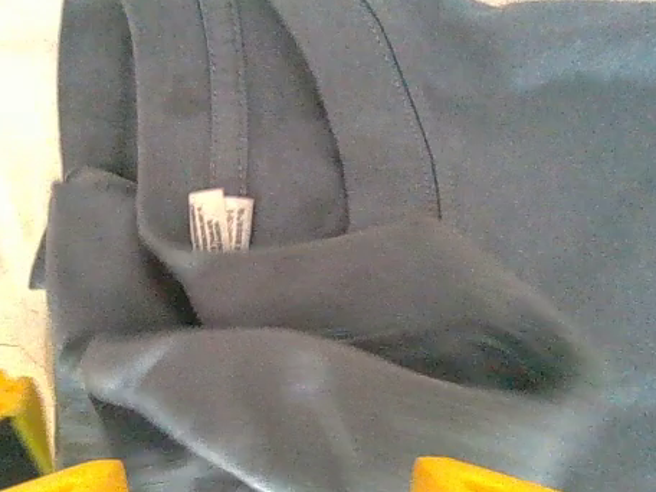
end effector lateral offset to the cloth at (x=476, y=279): Right: 5.9 centimeters.
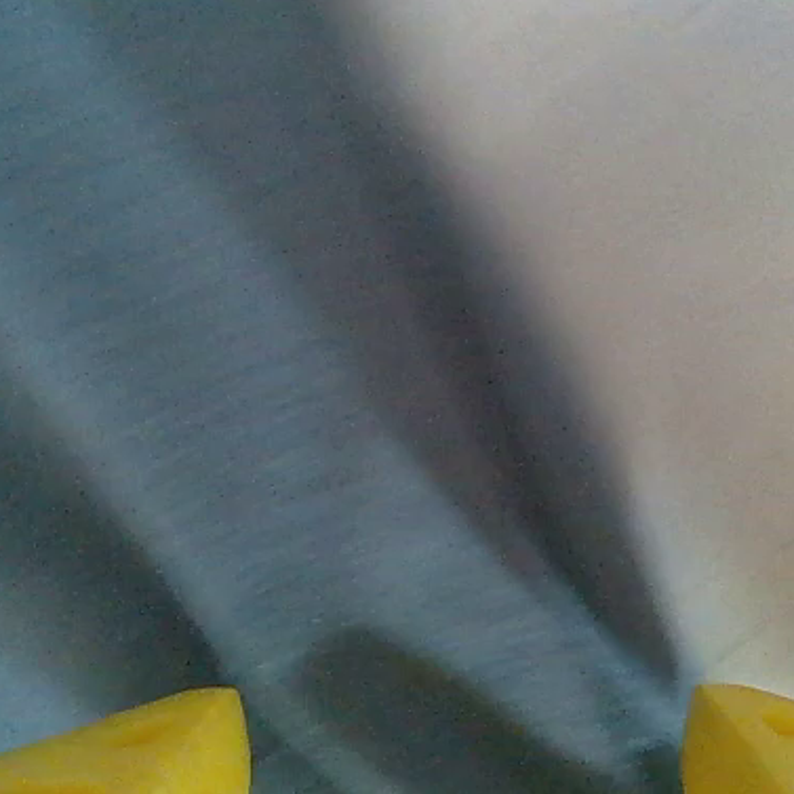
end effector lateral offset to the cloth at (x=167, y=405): Left: 3.3 centimeters.
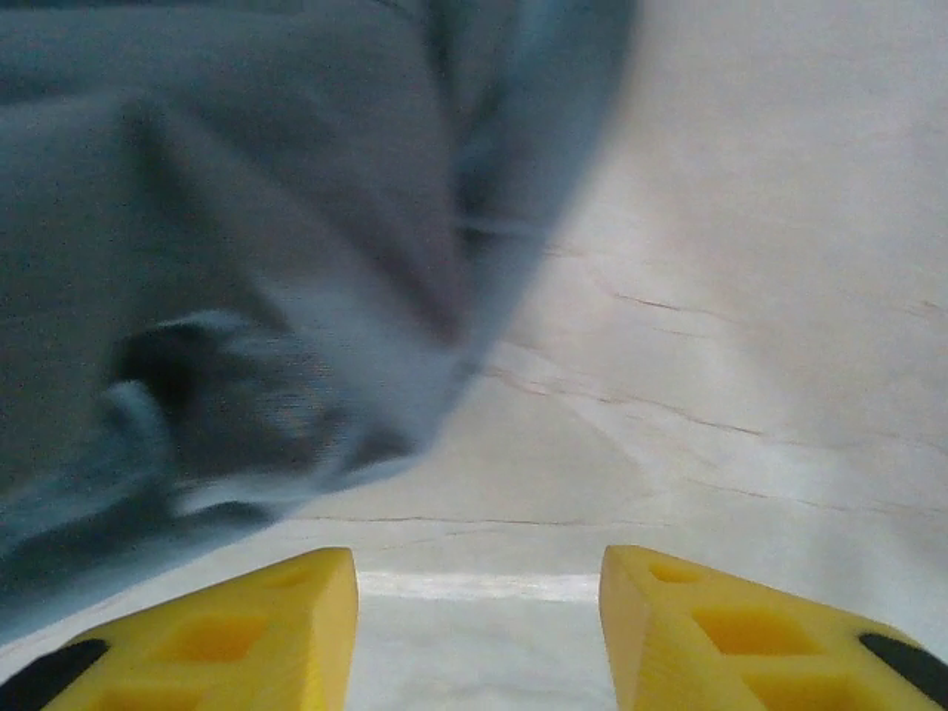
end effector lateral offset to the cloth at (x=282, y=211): Left: 3.9 centimeters.
